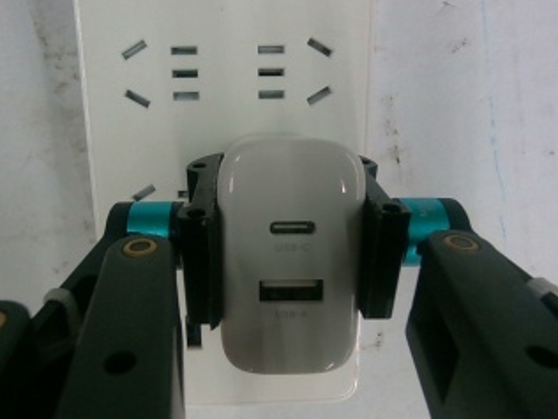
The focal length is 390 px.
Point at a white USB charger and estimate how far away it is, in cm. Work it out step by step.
Location: (290, 251)
Opposite edges: (291, 138), (291, 373)
Span in pixels = 373 - 138 = 235 px
Real span ≈ 5.9 cm
Distance = focal length · real span / span in pixels = 390 · 5.9 / 235 = 9.8 cm
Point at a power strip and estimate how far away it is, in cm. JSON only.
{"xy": [225, 75], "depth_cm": 11.1}
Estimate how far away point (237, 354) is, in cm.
9.7
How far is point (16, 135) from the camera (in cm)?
14.2
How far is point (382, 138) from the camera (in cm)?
14.4
